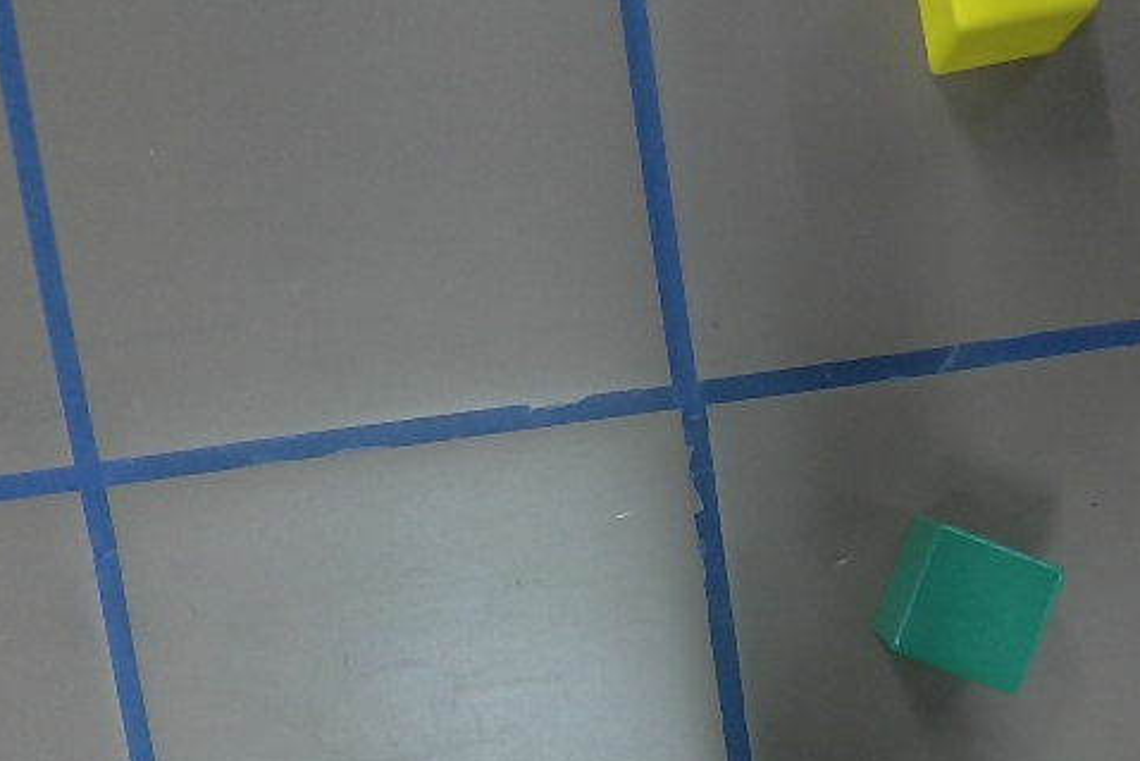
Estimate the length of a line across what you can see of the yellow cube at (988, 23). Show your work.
Actual size ≈ 5.5 cm
Endpoints: (924, 23), (1081, 23)
Size in the image = 1081 - 924 = 157 px
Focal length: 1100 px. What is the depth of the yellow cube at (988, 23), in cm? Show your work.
Depth = focal length * actual size / size in the image = 1100 * 5.5 / 157 = 38.5 cm
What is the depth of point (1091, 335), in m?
0.43
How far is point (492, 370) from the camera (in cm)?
43.3
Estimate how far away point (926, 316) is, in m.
0.43
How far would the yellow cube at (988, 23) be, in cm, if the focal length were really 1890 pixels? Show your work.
Depth = focal length * actual size / size in the image = 1890 * 5.5 / 157 = 66.2 cm
